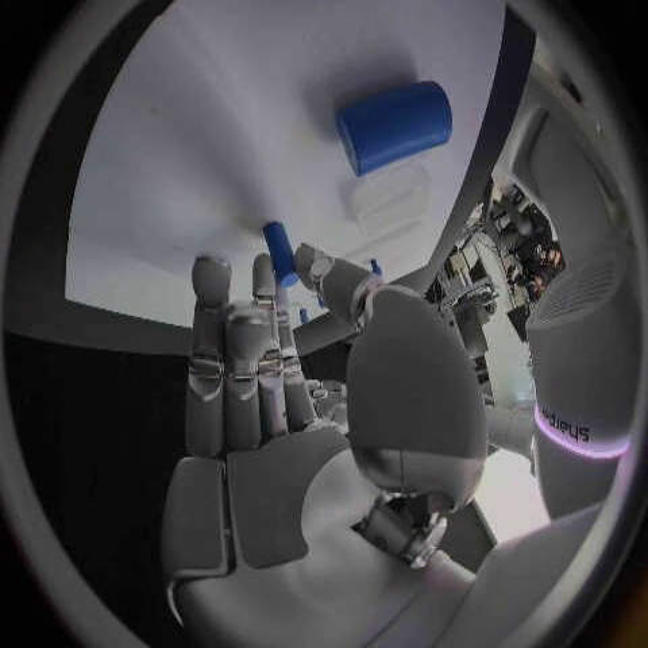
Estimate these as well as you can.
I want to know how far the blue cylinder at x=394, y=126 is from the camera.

0.068 m

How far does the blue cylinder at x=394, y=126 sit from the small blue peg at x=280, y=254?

0.096 m

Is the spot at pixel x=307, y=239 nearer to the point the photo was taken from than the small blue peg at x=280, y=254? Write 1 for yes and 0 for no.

0

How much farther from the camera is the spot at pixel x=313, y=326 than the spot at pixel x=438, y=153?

0.361 m

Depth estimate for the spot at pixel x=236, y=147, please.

0.078 m

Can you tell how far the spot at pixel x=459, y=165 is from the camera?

0.124 m

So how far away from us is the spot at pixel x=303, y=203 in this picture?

0.132 m

